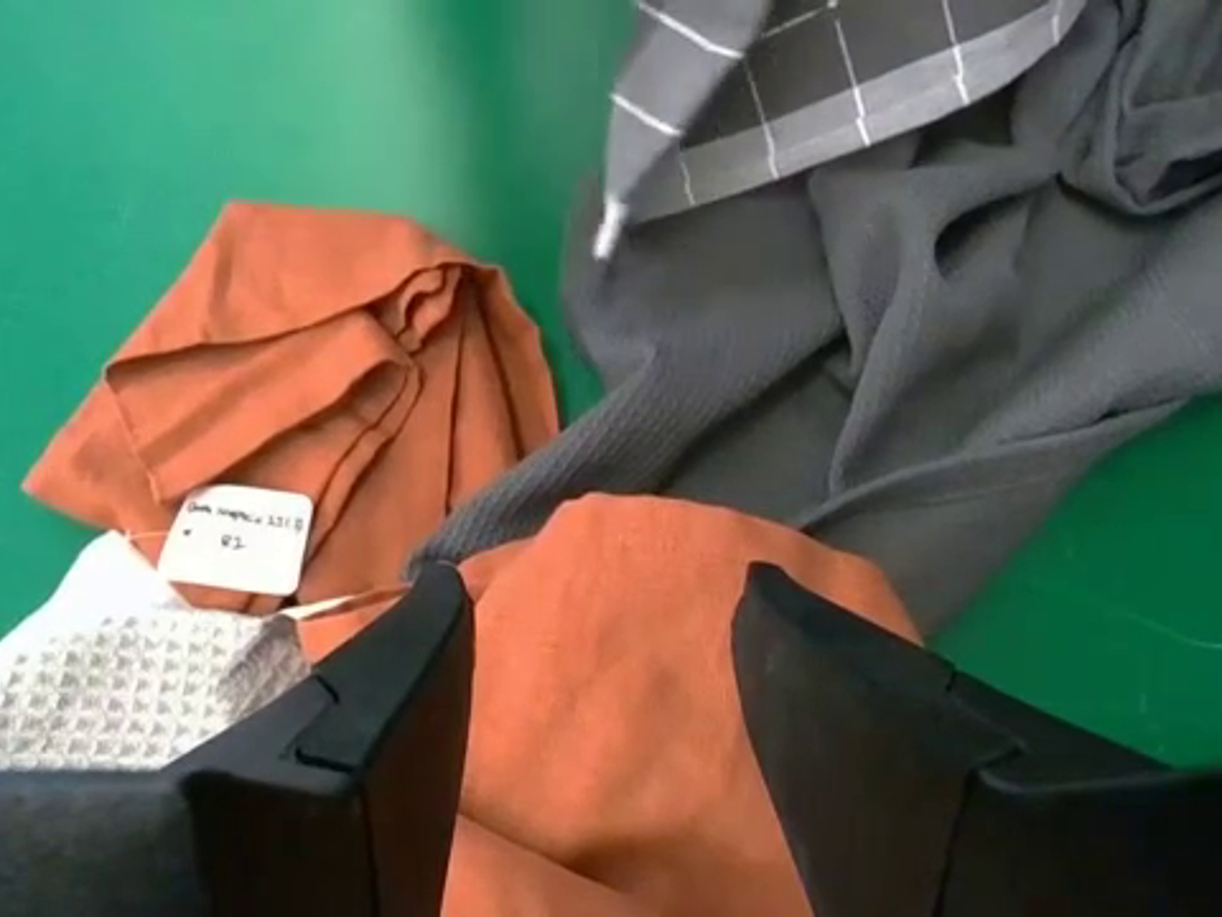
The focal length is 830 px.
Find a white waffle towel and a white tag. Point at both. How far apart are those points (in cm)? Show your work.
White waffle towel: pixel (85, 689), depth ≈ 26.2 cm
White tag: pixel (243, 528), depth ≈ 28.5 cm
Gap in the image plane ≈ 6.6 cm
Depth gap = 28.5 − 26.2 = 2.3 cm
Total distance = √(gap in the image plane² + depth gap²) = √(6.6² + 2.3²) = 7.0 cm
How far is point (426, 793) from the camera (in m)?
0.075
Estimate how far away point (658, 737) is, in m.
0.183
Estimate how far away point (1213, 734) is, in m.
0.242
